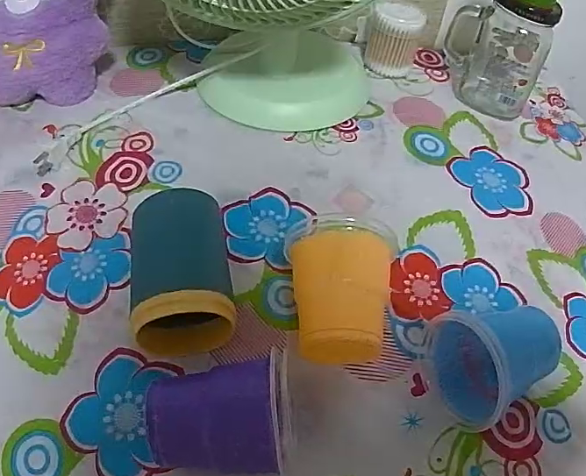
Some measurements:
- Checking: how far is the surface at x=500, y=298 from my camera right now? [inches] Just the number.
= 15.9
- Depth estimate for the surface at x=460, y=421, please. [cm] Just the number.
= 33.6
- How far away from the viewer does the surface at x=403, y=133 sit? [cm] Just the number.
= 51.7
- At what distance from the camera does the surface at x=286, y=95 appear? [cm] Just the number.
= 50.7
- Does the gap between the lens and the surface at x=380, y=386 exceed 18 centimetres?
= Yes.
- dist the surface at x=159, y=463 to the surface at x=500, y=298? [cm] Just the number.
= 28.3
